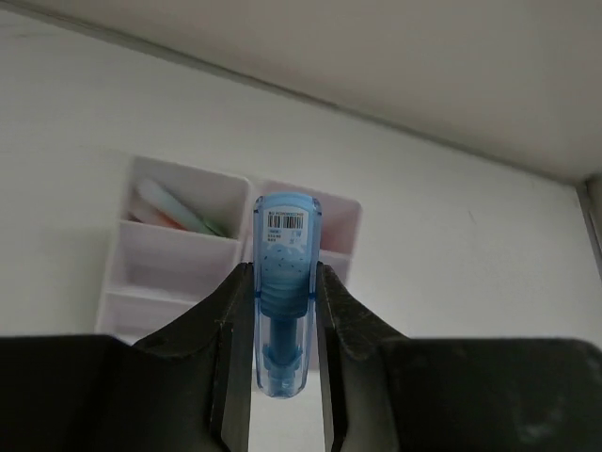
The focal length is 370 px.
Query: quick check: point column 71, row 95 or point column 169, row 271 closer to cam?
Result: Point column 169, row 271 is in front.
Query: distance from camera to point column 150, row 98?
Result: Point column 150, row 98 sits about 45.7 cm away.
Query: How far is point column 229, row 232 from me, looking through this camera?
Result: It's about 34.1 cm away.
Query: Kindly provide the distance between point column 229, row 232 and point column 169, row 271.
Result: 7.7 cm
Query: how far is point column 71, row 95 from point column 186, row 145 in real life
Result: The distance is about 13.9 cm.
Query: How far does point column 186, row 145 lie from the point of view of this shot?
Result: Estimated at 45.0 cm.
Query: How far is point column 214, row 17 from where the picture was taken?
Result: About 45.2 cm.
